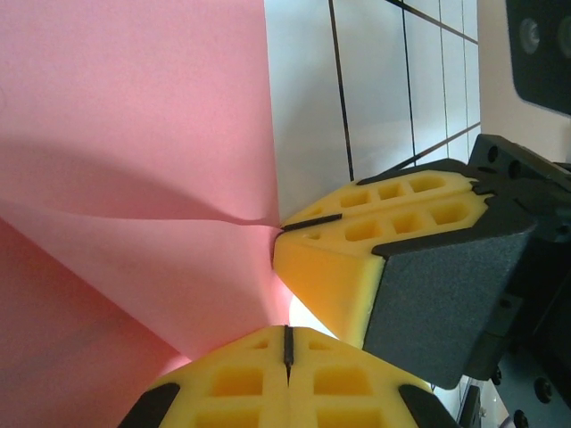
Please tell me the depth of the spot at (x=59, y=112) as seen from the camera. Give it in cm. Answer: ~7.1 cm
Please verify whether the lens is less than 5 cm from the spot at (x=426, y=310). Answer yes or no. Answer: No
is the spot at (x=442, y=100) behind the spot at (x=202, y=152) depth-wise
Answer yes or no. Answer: Yes
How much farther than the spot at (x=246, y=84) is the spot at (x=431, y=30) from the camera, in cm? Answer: ~16.7 cm
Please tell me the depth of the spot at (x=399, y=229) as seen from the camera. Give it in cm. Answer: ~10.4 cm
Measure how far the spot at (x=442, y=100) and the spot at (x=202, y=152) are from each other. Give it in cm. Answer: ~27.9 cm
